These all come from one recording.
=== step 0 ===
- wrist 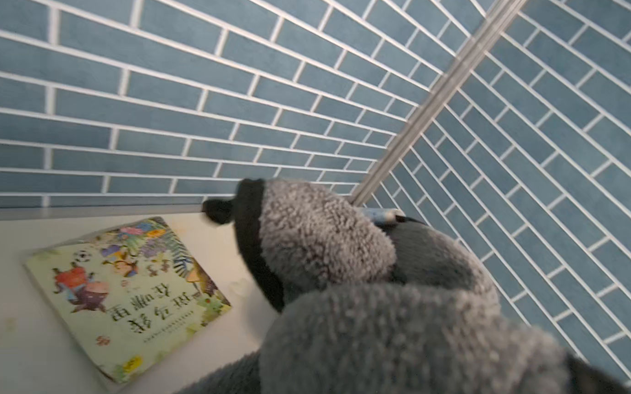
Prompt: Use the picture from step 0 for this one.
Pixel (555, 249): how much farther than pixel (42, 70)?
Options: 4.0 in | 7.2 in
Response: 7.2 in

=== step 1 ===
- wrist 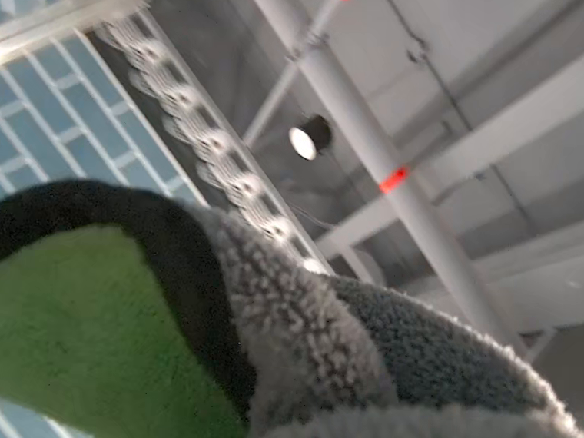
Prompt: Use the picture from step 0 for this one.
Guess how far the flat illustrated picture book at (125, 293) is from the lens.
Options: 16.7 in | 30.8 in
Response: 16.7 in

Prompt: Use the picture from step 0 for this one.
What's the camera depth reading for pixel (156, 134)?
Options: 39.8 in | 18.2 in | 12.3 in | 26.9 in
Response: 18.2 in

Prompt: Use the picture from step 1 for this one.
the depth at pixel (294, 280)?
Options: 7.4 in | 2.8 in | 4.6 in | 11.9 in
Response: 2.8 in

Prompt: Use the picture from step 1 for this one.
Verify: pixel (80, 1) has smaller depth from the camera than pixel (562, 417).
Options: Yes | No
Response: No

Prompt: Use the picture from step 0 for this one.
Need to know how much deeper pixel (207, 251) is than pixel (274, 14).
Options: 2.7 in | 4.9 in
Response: 4.9 in

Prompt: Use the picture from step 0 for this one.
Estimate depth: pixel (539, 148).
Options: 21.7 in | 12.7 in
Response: 21.7 in

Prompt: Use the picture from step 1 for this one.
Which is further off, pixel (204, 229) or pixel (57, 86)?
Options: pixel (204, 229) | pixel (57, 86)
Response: pixel (57, 86)

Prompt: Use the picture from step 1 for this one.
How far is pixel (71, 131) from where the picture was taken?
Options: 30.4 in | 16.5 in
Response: 30.4 in

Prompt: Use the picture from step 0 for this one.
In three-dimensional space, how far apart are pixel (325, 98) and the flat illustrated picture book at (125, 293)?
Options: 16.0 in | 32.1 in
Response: 16.0 in

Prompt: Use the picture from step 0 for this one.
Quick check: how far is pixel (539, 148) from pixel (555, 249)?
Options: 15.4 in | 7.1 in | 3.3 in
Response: 7.1 in

